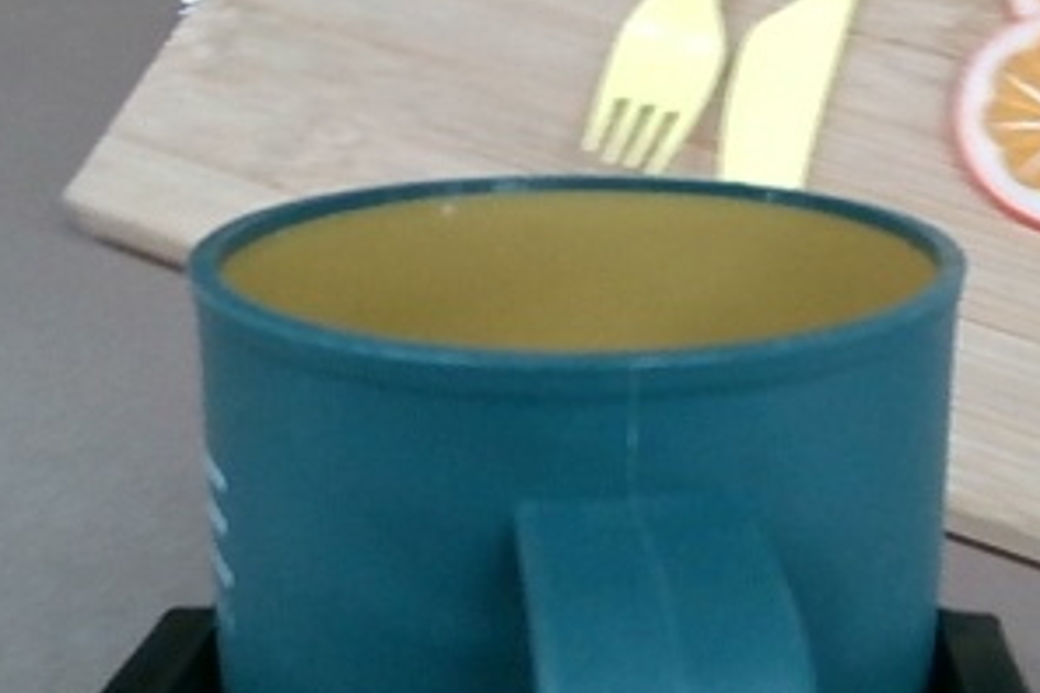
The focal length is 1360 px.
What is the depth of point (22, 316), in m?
0.319
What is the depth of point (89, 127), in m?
0.346
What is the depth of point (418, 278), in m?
0.161
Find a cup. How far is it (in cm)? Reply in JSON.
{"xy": [579, 446], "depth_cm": 10.5}
